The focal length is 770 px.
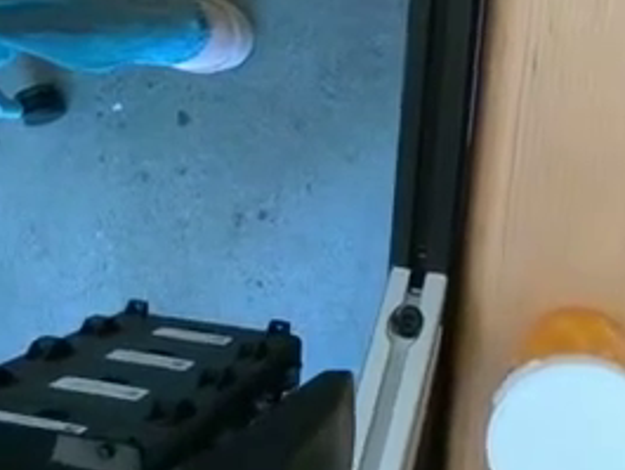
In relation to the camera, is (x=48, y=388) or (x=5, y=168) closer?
(x=48, y=388)

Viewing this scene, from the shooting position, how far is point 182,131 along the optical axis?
116.3 centimetres

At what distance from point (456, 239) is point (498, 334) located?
0.034 m

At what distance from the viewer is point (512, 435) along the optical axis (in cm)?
18.2

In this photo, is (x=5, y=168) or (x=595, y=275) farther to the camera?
(x=5, y=168)

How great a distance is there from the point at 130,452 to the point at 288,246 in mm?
836

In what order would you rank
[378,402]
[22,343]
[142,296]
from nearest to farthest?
[378,402]
[142,296]
[22,343]

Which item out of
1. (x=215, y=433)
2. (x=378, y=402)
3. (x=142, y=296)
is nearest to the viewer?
(x=378, y=402)

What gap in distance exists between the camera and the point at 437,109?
9.43 inches

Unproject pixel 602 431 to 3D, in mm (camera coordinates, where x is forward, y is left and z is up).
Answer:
(174, -70, -47)

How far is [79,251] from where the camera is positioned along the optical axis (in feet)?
4.148

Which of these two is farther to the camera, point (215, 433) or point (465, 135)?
point (215, 433)

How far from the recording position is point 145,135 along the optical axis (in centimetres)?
118.7

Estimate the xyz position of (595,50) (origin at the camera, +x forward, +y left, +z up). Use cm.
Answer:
(22.2, -8.5, 5.6)

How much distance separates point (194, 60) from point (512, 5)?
0.858 m

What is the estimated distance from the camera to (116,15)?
865 millimetres

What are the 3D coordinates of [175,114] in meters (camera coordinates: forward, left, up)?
(1.163, 0.186, 0.171)

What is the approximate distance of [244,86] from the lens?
1118 millimetres

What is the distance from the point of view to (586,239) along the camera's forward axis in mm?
231

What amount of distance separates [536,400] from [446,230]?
77mm

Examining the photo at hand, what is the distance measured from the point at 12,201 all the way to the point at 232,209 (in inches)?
14.35

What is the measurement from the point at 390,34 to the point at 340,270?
0.334 m

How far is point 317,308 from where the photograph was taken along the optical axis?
44.74 inches
